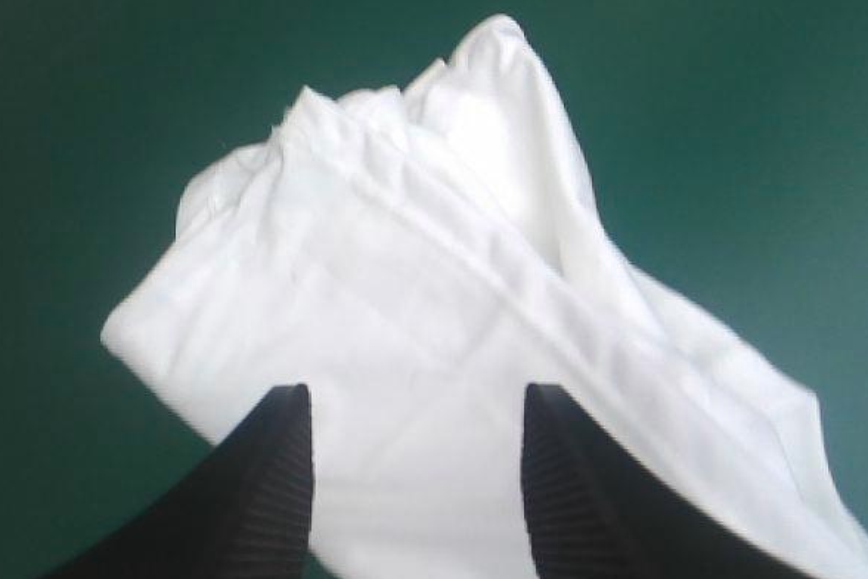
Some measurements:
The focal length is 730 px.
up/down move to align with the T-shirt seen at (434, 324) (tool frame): Down: 0.062 m.
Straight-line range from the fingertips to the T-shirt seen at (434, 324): 0.175 m.
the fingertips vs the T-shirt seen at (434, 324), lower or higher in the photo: Lower.
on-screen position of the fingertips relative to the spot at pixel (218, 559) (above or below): Above.
